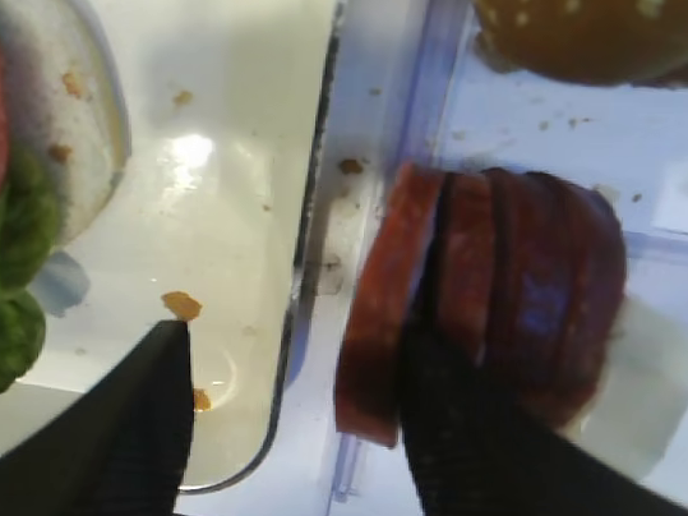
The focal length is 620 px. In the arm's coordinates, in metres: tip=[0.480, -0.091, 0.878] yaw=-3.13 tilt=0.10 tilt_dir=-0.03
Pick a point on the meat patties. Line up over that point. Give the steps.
Meat patties: pixel (499, 295)
Spot straight below the gripper: (309, 244)
Gap right in the picture ≈ 0.039 m
Gap up in the picture ≈ 0.006 m (measured parallel to the ground, though from here the point appears below the landing spot)
Picture right, in the arm's axes = (cos(yaw), sin(yaw)) = (cos(-3.13), sin(-3.13)) = (-1.000, -0.012)
Picture up, in the arm's axes = (-sin(yaw), cos(yaw)) = (0.012, -1.000)
Move = gap right × picture right + gap up × picture up = 0.039 × (-1.000, -0.012) + 0.006 × (0.012, -1.000) = (-0.039, -0.006) m
New position = tip + move = (0.480, -0.091) + (-0.039, -0.006) = (0.441, -0.097) m
Distance to move = √((-0.039)² + (-0.006)²) = 0.039 m
Already lined up (within 0.02 m)? 0.039 ≥ 0.02, so no
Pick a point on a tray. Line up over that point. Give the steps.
Tray: pixel (258, 102)
Spot straight below the gripper: (309, 244)
Gap right in the picture ≈ -0.016 m
Gap up in the picture ≈ 0.030 m
Picture right, in the arm's axes = (cos(yaw), sin(yaw)) = (cos(-3.13), sin(-3.13)) = (-1.000, -0.012)
Picture up, in the arm's axes = (-sin(yaw), cos(yaw)) = (0.012, -1.000)
Move = gap right × picture right + gap up × picture up = -0.016 × (-1.000, -0.012) + 0.030 × (0.012, -1.000) = (0.016, -0.030) m
New position = tip + move = (0.480, -0.091) + (0.016, -0.030) = (0.496, -0.121) m
Distance to move = √(0.016² + (-0.030)²) = 0.034 m
Already lined up (within 0.02 m)? 0.034 ≥ 0.02, so no
